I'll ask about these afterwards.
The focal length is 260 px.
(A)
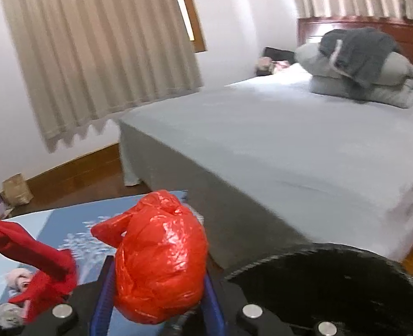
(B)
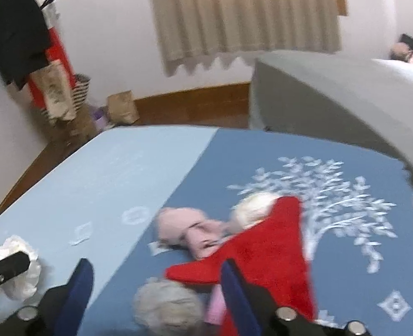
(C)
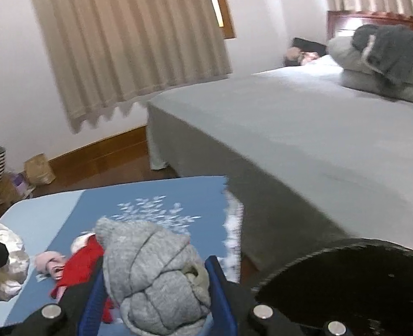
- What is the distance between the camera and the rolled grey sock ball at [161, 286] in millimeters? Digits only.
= 89
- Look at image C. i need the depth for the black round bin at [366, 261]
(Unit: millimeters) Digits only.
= 272
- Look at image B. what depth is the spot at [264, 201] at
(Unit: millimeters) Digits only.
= 226
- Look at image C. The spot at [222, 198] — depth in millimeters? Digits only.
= 459
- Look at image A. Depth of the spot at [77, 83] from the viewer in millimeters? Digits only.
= 1856
